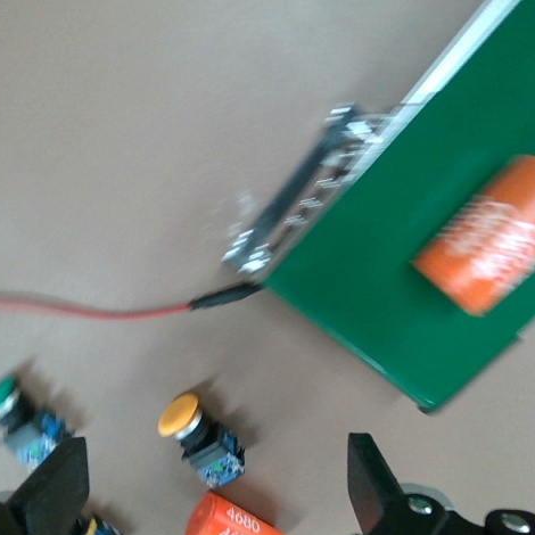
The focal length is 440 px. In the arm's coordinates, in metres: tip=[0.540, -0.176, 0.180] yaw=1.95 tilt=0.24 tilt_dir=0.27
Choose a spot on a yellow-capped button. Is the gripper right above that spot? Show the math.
Yellow-capped button: at (202, 433)
Spot straight below the gripper: (241, 280)
Offset right in the image ≈ -0.034 m
Offset up in the image ≈ -0.122 m
Image right, in the arm's axes = (cos(yaw), sin(yaw)) = (cos(1.95), sin(1.95)) = (-0.370, 0.929)
Image up, in the arm's axes = (-sin(yaw), cos(yaw)) = (-0.929, -0.370)
Move = offset right * image right + offset up * image up = -0.034 * (-0.370, 0.929) + (-0.122) * (-0.929, -0.370) = (0.126, 0.014) m
New position = tip + move = (0.540, -0.176) + (0.126, 0.014) = (0.666, -0.162) m
Distance to move = sqrt(0.126^2 + 0.014^2) = 0.127 m
Lined up (within 0.02 m)? 0.127 >= 0.02, so no
